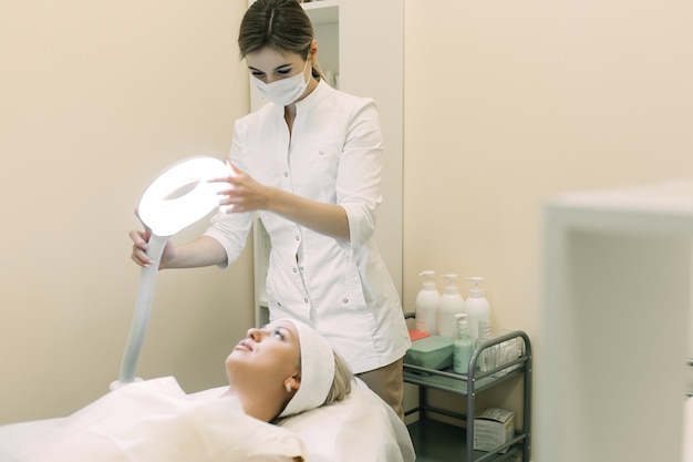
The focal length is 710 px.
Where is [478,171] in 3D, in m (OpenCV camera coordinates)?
(0.49, -0.22, 2.65)

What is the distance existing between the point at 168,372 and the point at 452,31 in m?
1.63

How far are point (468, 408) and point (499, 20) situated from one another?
53.5 inches

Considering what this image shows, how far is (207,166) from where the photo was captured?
1.53 m

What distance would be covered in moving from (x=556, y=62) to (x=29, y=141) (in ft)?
5.61

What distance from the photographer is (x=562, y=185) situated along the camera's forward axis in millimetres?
2451

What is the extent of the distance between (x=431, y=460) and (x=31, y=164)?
1669 mm

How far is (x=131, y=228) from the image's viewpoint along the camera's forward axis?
2342 millimetres

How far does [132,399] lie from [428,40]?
1.81 meters

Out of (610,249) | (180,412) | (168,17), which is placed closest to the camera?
(610,249)

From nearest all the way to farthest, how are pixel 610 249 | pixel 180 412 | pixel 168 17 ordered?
pixel 610 249, pixel 180 412, pixel 168 17

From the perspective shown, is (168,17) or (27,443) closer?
(27,443)

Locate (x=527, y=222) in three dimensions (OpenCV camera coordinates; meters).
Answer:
(0.65, -0.03, 2.54)

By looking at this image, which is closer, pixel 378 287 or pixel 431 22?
pixel 378 287

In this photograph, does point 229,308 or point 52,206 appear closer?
point 52,206

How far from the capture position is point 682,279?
0.61 m

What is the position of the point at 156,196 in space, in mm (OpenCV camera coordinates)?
(-404, -73, 1513)

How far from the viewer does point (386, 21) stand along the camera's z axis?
2703 millimetres

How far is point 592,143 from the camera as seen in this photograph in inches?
93.5

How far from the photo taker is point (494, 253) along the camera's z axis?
2635mm

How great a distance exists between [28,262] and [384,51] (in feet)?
4.81

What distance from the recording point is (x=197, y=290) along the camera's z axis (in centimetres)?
260

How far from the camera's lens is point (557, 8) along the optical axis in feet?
7.90
